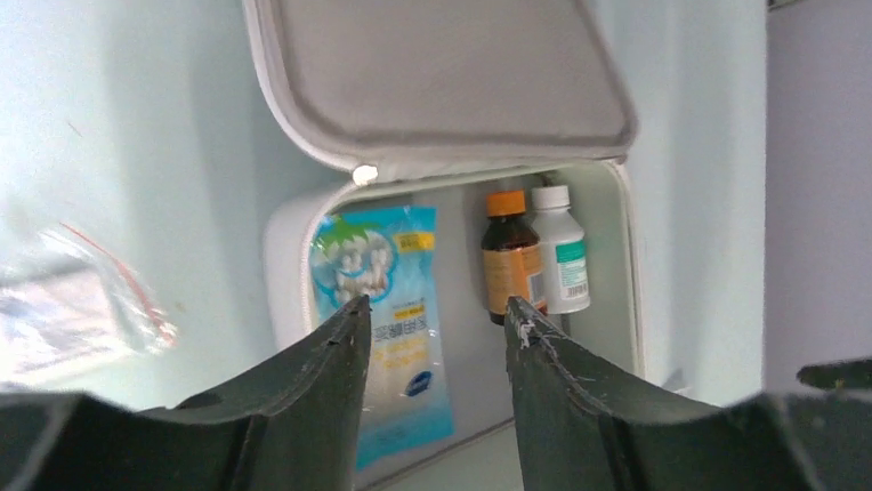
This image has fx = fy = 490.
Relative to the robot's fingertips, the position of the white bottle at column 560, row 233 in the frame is higher.
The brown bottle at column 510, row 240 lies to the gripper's right.
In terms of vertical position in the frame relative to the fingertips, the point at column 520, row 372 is further down.
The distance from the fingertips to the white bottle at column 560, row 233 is 25 cm.
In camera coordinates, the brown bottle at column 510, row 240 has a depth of 36 cm.
